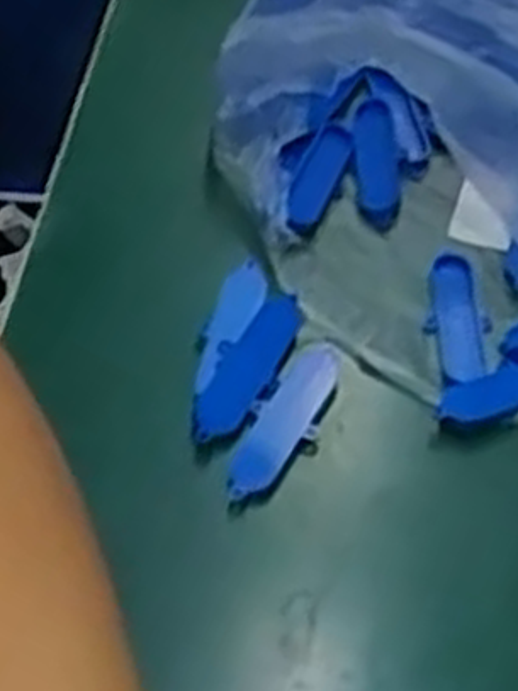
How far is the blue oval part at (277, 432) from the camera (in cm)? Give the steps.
Opposite edges: (332, 348), (234, 503)
Real size ≈ 5.6 cm
Apparent size = √((332 − 234)² + (503 − 348)²) = 183 px
Focal length ≈ 1330 px
Distance from the camera = focal length × real size ÷ apparent size = 1330 × 5.6 ÷ 183 = 40.7 cm
